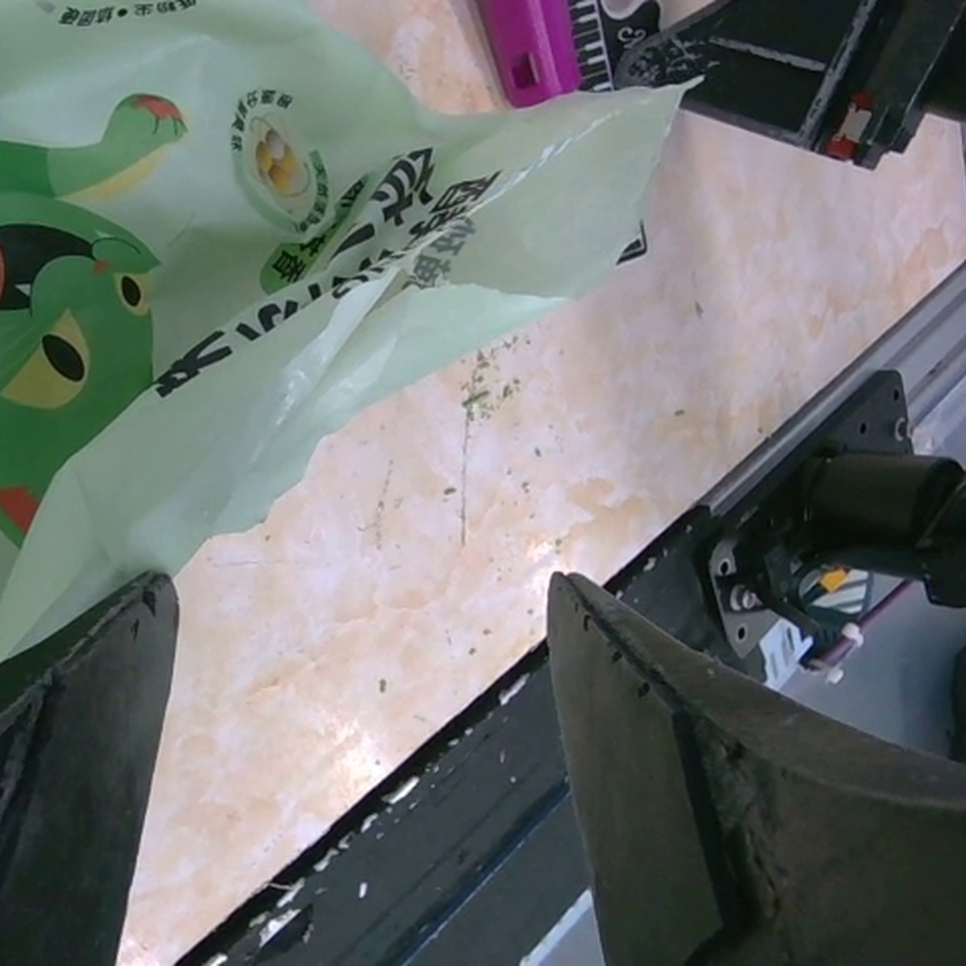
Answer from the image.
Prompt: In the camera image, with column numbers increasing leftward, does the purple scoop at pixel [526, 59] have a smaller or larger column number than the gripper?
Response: smaller

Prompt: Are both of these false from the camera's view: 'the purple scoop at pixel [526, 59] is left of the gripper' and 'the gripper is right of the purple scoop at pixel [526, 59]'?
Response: yes

